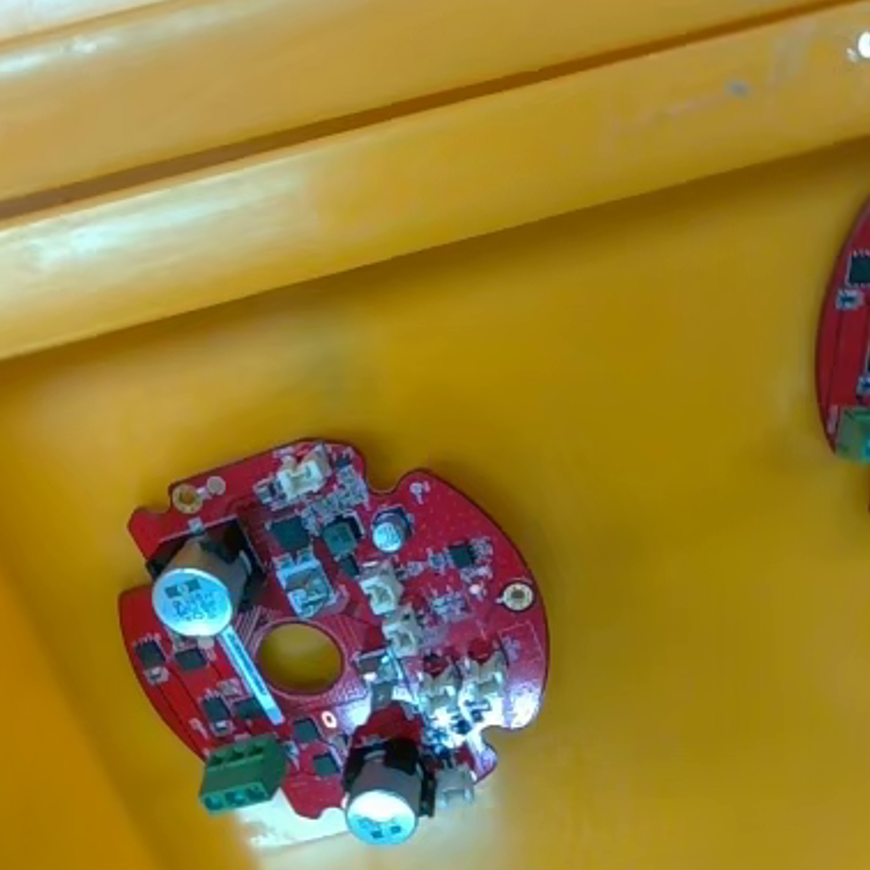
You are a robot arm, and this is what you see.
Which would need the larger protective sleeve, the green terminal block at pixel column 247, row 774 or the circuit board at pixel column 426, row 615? The circuit board.
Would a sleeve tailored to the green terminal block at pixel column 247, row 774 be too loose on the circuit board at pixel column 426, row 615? No.
